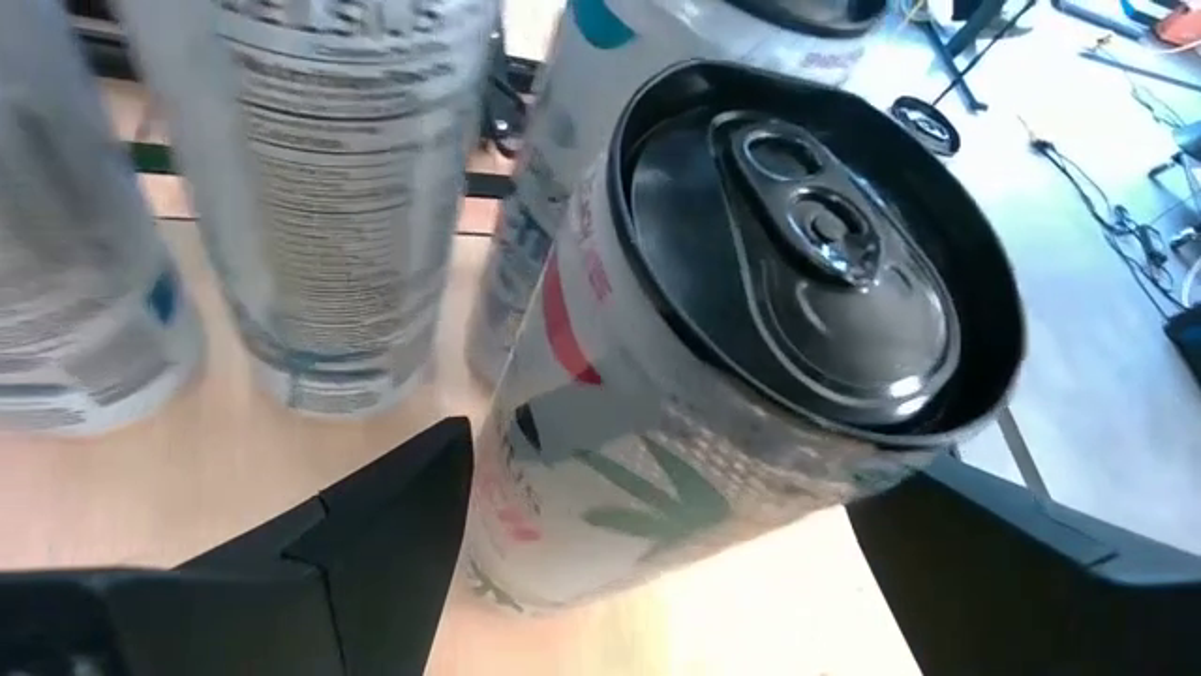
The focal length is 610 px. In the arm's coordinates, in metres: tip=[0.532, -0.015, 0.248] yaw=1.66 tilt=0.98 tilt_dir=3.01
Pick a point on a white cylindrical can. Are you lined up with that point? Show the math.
White cylindrical can: at (102, 344)
Going straight down, the gripper lands at: (670, 440)
Offset right in the picture ≈ -0.118 m
Offset up in the picture ≈ 0.032 m
Picture right, in the arm's axes = (cos(yaw), sin(yaw)) = (cos(1.66), sin(1.66)) = (-0.089, 0.996)
Picture up, in the arm's axes = (-sin(yaw), cos(yaw)) = (-0.996, -0.089)
Move = offset right × picture right + offset up × picture up = -0.118 × (-0.089, 0.996) + 0.032 × (-0.996, -0.089) = (-0.021, -0.120) m
Target = tip + move = (0.532, -0.015) + (-0.021, -0.120) = (0.511, -0.135) m
Distance to move = √((-0.021)² + (-0.120)²) = 0.122 m
Lined up (within 0.02 m)? 0.122 ≥ 0.02, so no
